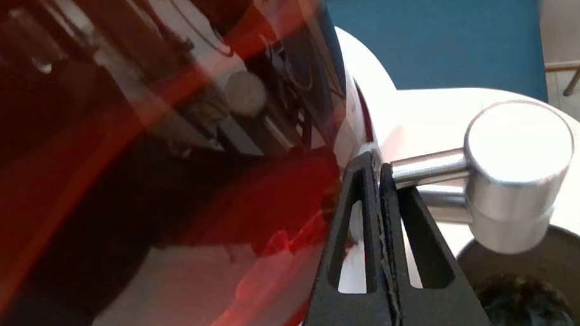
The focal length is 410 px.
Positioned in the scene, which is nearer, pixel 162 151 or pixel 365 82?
pixel 162 151

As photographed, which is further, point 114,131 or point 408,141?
point 408,141

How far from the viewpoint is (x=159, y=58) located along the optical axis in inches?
3.58

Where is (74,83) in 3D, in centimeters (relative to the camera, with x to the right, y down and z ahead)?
(-4.0, -1.5, 8.4)

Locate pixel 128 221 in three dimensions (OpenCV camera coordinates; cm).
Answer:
(-3.8, 1.4, 10.1)

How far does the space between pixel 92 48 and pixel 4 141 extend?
0.023m

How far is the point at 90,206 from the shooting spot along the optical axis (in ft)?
0.313

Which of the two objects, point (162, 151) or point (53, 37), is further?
point (162, 151)

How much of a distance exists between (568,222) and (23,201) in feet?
1.294

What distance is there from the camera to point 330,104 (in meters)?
0.133

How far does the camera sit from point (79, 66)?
84 millimetres

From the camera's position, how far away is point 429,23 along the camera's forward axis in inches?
39.08

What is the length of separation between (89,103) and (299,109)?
0.177ft

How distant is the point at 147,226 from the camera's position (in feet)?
0.343

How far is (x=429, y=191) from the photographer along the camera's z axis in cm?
11.3

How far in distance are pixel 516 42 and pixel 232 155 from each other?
0.945 meters

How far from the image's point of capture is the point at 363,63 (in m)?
0.177

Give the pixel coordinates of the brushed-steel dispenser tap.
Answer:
[509, 174]
